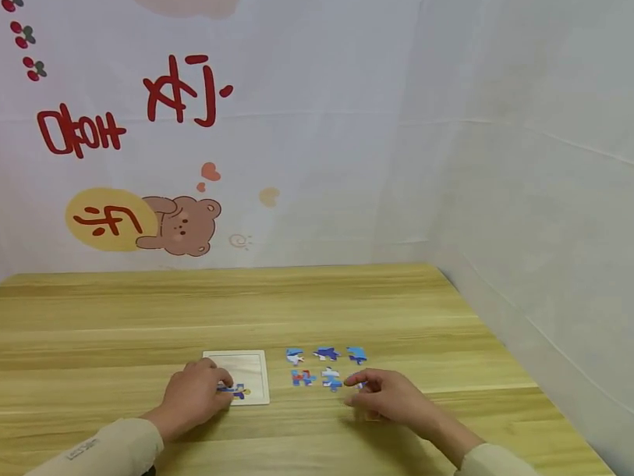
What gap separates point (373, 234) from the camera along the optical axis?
85.8 cm

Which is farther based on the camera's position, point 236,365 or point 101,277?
point 101,277

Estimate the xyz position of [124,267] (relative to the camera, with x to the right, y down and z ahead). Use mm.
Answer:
(-426, 72, 750)

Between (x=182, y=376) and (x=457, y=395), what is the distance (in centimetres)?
44.5

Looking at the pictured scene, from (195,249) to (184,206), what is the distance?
0.12 meters

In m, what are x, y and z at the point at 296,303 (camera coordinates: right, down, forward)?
(-0.043, 0.151, 0.759)

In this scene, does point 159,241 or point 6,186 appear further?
point 159,241

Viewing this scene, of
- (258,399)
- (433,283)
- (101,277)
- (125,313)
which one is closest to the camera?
(258,399)

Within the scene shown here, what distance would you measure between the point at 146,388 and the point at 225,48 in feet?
2.01

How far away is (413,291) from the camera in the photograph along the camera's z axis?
0.85 metres

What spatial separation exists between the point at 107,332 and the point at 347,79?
667 mm

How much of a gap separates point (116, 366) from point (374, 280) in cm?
56.7

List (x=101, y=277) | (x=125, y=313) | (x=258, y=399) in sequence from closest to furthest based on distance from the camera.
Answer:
(x=258, y=399), (x=125, y=313), (x=101, y=277)

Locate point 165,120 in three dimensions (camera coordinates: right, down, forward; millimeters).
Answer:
(-252, -221, 581)

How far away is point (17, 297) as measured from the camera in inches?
25.30

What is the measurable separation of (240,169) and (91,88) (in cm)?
28.9

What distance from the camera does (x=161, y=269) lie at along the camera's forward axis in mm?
783

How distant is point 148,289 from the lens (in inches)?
28.75

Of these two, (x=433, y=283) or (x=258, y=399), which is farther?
(x=433, y=283)

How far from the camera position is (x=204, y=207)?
0.72 metres

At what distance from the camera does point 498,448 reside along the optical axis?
41.3cm

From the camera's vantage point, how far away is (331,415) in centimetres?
55.9

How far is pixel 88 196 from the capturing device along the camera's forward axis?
0.64 m
